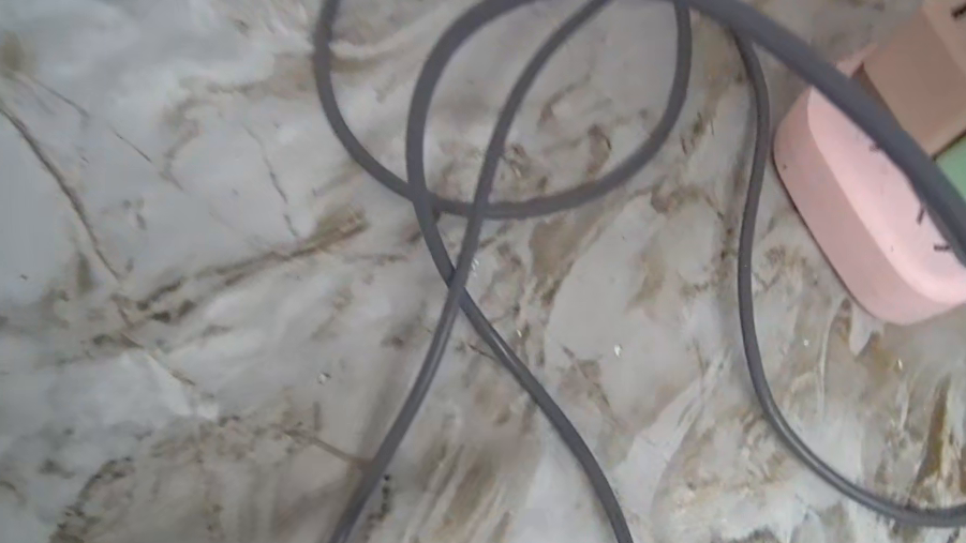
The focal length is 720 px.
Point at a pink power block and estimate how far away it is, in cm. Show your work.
Position in the image: (877, 236)
Edges: (791, 107), (932, 315)
Size in pixels = sqrt((932 - 791)**2 + (315 - 107)**2) = 251 px
Real size ~ 8.9 cm
Depth = focal length * real size / size in pixels = 720 * 8.9 / 251 = 25.5 cm
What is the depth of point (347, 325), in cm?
24.6
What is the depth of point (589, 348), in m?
0.262
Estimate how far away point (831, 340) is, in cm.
28.3
